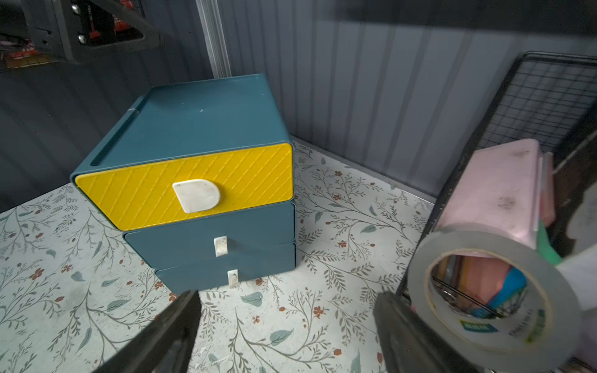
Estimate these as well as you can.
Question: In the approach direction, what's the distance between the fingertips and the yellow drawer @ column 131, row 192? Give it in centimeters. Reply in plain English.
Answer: Depth-wise, along the approach, the yellow drawer @ column 131, row 192 lies in front of the fingers by 10.1 cm.

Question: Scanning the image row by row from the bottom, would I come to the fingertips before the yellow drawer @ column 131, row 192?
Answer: Yes.

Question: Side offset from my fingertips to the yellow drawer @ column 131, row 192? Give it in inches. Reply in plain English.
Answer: Compared with the fingertips, the yellow drawer @ column 131, row 192 sits off to the side by 5.7 in left.

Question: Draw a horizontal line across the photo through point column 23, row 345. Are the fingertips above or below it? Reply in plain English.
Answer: The fingertips appear above point column 23, row 345 in the photo.

